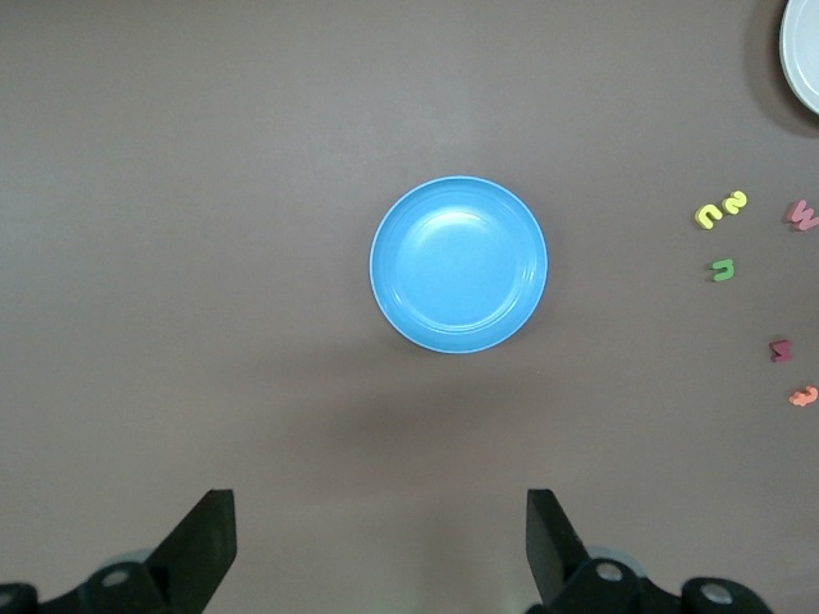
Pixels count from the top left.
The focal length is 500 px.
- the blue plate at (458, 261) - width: 7.8 inches
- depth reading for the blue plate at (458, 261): 22.4 inches
